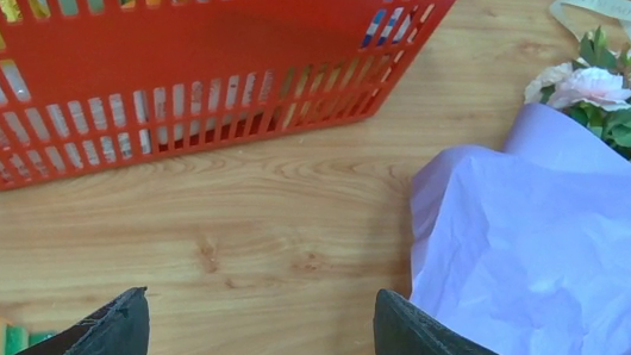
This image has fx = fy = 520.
(1) How much more must the gripper move forward for its fingers to be level with the paper located at (587, 261)?
Solution: 0.167 metres
(2) What lateral offset do the fingertips have to make up to be aligned with the paper located at (587, 261)?
Solution: right by 0.262 metres
